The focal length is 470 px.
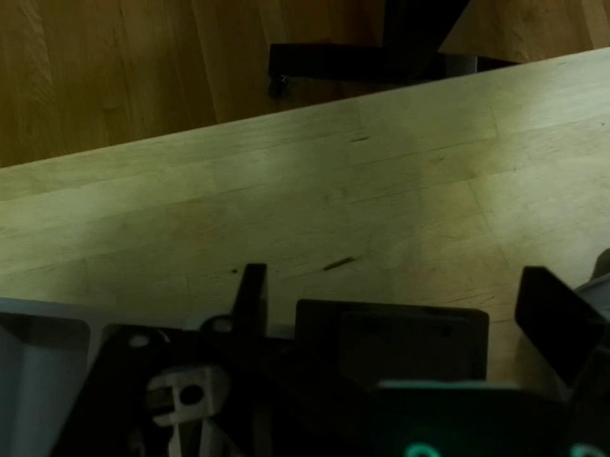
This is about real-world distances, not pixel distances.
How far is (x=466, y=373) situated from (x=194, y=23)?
4.075ft

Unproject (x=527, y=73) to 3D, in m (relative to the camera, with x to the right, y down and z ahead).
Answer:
(0.146, -0.102, 0.307)

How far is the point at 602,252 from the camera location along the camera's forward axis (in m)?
0.300

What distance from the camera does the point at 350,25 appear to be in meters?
1.228

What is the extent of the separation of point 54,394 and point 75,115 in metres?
1.105

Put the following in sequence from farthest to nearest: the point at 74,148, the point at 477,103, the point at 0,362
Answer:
the point at 74,148 → the point at 477,103 → the point at 0,362

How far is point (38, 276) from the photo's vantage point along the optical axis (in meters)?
0.294

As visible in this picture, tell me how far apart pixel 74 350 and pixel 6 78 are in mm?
1227

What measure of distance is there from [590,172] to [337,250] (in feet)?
0.564

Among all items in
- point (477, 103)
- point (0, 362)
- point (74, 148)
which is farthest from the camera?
point (74, 148)

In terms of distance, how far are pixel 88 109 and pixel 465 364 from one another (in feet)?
4.113

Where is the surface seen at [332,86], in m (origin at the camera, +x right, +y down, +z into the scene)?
(0.072, -0.371, 1.220)

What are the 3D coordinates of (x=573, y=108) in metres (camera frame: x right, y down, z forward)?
(0.175, -0.079, 0.306)

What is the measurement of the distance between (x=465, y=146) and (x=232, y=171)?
0.498ft

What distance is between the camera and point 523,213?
30.1 cm

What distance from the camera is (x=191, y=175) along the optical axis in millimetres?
300

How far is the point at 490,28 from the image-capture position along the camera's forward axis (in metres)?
1.202

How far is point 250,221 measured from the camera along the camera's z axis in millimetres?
298

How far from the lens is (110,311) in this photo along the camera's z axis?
251 mm

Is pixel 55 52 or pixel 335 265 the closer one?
pixel 335 265

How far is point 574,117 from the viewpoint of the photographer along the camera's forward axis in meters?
0.306

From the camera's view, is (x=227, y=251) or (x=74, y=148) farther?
(x=74, y=148)

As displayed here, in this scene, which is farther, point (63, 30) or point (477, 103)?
point (63, 30)
